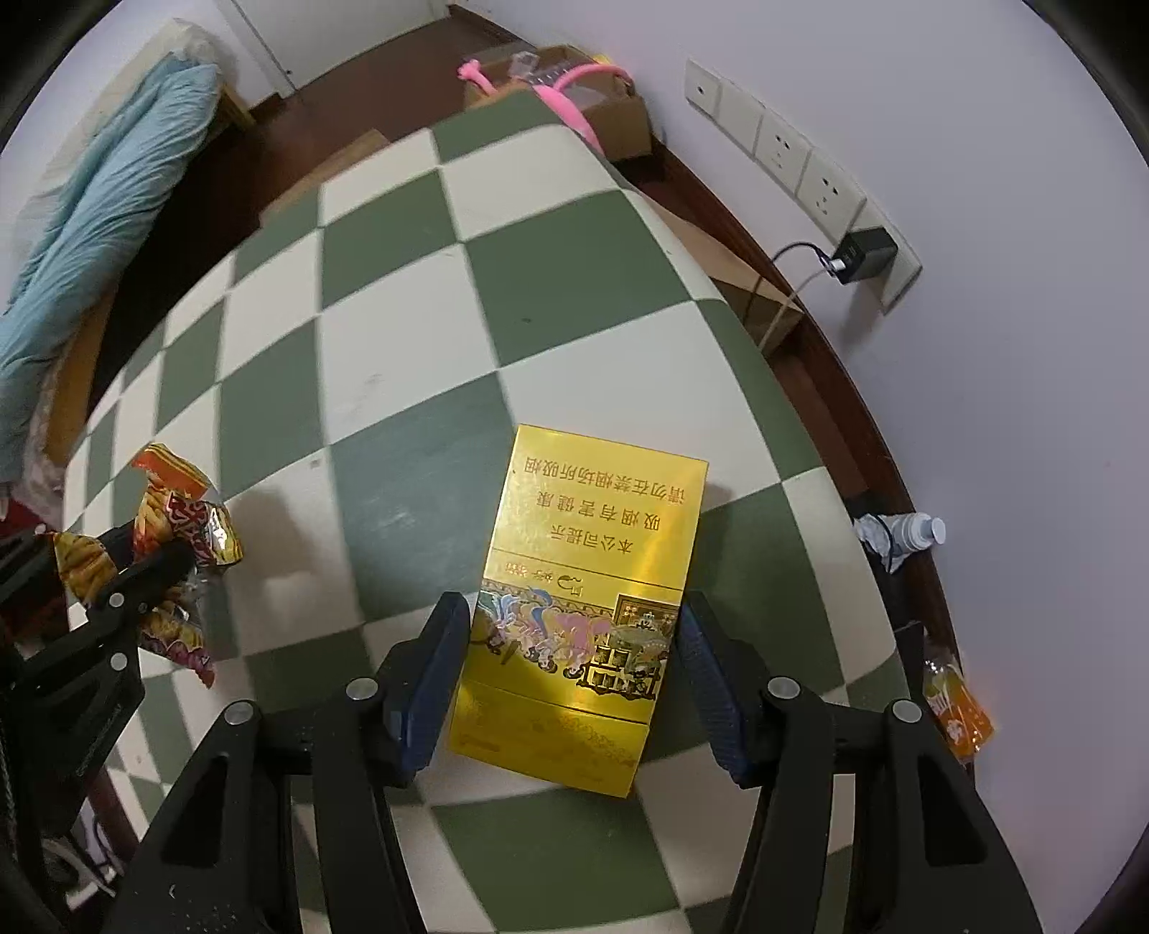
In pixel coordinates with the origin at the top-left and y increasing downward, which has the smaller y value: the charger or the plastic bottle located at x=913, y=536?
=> The charger
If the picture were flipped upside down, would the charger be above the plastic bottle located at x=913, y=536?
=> No
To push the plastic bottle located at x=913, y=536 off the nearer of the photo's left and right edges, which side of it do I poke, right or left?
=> Left
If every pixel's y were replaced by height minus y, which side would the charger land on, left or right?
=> Right
